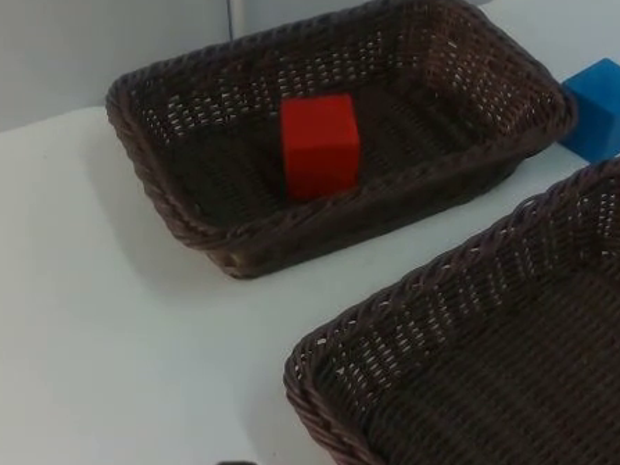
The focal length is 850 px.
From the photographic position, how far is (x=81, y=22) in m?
0.655

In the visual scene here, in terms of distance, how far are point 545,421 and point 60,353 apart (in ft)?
0.977

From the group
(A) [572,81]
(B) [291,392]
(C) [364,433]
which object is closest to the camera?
(B) [291,392]

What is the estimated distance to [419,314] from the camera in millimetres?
498

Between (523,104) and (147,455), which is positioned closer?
(147,455)

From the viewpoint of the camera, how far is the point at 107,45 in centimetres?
67.9

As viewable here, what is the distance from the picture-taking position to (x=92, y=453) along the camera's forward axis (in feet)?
1.587

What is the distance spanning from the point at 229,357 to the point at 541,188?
0.268 meters

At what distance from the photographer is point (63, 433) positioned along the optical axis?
19.39 inches

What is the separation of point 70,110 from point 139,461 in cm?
33.5

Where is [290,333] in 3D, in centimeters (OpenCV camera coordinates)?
(-1.2, 6.5, 54.4)

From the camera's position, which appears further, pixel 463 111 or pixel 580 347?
pixel 463 111

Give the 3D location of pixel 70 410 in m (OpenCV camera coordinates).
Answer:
(-0.145, 0.107, 0.504)

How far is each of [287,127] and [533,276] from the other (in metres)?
0.188

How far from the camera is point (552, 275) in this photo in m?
0.556

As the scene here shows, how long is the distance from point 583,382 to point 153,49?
422mm

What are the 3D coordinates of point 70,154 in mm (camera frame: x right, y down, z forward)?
(-188, -61, 665)

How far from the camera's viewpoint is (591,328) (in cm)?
53.2

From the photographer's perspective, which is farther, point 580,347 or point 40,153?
point 40,153

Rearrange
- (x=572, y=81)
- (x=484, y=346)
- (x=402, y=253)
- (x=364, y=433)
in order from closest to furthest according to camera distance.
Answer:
(x=364, y=433), (x=484, y=346), (x=402, y=253), (x=572, y=81)

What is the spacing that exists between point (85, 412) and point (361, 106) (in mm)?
323

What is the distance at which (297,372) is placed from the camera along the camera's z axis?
17.62 inches

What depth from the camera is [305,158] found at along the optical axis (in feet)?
1.881
